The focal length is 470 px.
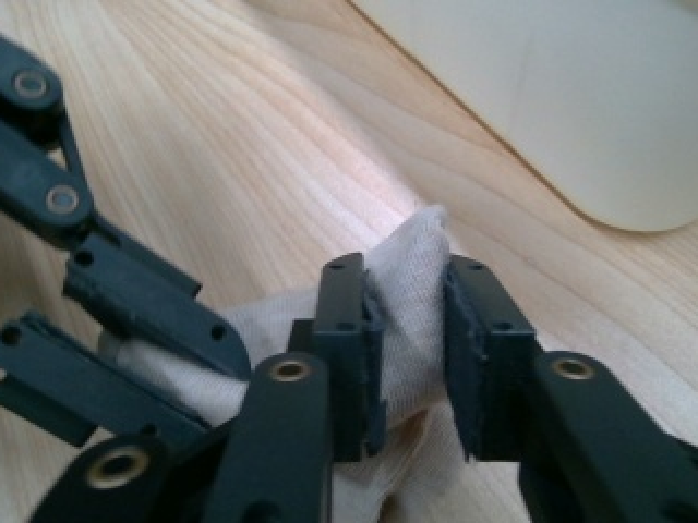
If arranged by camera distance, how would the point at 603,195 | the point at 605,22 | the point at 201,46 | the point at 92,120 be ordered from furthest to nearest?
the point at 201,46 → the point at 92,120 → the point at 603,195 → the point at 605,22

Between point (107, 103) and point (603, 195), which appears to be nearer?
point (603, 195)

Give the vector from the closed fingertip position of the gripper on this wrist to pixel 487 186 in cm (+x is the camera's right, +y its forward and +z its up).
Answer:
(3.5, 4.7, 3.4)

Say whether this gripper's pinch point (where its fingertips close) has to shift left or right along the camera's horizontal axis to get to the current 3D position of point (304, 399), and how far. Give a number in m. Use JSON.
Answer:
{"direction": "left", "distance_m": 0.017}

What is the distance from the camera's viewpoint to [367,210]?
0.158 m

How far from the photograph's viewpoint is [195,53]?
0.691ft

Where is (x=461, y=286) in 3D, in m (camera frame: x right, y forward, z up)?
(0.020, 0.083, -0.004)

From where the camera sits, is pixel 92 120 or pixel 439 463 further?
pixel 92 120

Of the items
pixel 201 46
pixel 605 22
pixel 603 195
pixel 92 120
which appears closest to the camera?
pixel 605 22

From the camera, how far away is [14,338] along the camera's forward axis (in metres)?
0.080

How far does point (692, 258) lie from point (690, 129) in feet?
0.162

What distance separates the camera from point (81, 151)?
0.184m

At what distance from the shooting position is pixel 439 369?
0.287ft

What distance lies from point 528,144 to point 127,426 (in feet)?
0.452

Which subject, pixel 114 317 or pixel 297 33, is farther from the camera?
pixel 297 33

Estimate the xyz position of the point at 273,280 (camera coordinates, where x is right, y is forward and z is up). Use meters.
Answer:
(-0.023, 0.147, -0.006)

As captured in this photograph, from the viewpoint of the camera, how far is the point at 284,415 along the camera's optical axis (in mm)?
54

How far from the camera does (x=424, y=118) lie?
178mm

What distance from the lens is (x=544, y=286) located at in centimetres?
13.8

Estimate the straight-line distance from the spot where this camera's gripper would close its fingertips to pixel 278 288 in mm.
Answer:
47

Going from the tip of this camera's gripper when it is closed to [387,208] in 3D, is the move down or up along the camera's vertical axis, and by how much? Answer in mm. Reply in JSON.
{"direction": "up", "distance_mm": 26}

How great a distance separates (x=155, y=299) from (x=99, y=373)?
0.016 m

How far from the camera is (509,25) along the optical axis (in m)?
0.135

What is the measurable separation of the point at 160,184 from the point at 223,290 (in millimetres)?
53

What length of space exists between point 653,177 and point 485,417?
3.68 inches

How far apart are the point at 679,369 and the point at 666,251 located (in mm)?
38

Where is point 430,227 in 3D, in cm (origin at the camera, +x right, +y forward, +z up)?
(1.7, 9.6, 0.7)
